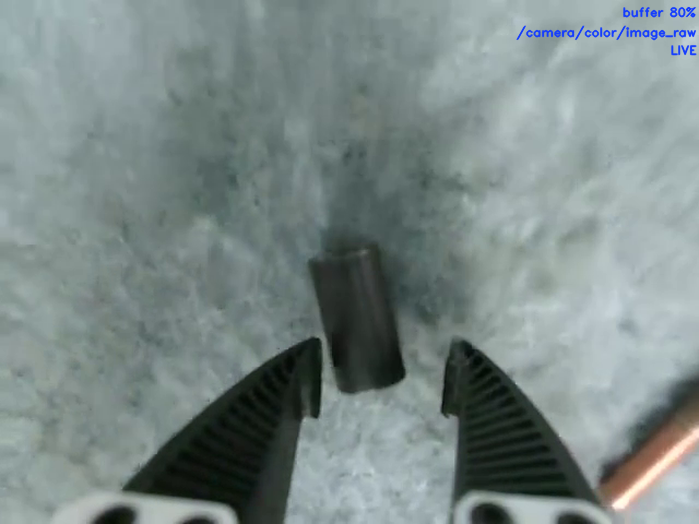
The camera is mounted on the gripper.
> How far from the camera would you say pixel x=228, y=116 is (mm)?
133 millimeters.
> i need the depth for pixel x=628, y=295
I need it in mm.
139 millimeters.
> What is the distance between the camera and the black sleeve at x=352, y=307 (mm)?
123 millimeters.
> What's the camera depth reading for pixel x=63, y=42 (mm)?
131 millimeters.
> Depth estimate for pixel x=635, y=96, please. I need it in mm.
139 millimeters.
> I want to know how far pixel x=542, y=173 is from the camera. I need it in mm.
138 millimeters.
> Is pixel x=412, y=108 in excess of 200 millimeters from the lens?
No.
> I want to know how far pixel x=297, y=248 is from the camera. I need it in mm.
134 millimeters.
